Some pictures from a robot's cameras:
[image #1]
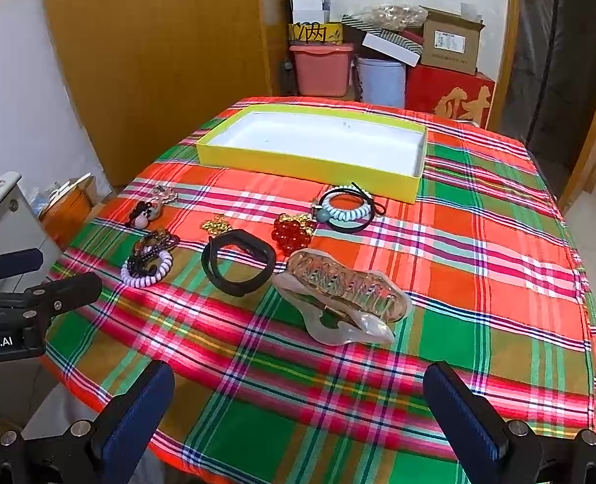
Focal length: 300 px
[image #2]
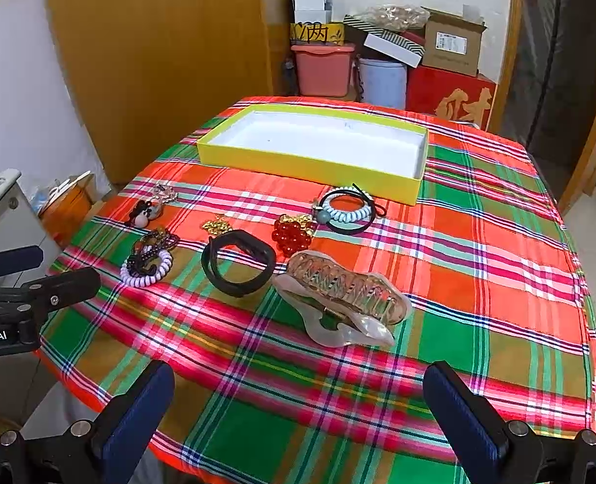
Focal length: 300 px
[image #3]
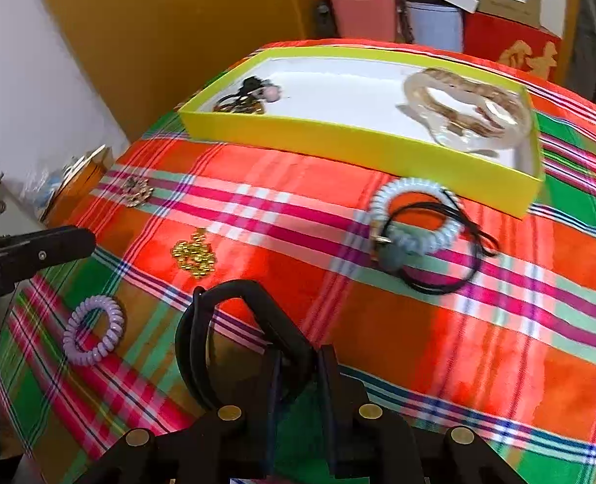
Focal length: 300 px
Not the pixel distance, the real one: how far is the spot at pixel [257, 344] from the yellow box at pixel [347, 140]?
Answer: 0.131 meters
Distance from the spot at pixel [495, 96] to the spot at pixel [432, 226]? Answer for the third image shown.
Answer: 0.104 meters
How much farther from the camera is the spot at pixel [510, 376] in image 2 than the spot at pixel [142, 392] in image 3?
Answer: 0.038 meters
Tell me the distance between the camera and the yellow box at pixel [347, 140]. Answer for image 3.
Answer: 0.180 meters
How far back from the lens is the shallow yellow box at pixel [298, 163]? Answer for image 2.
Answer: 0.326 meters
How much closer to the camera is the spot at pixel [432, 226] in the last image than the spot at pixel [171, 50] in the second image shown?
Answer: 0.587 meters
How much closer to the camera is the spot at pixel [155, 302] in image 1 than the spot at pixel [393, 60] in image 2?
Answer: 0.715 meters
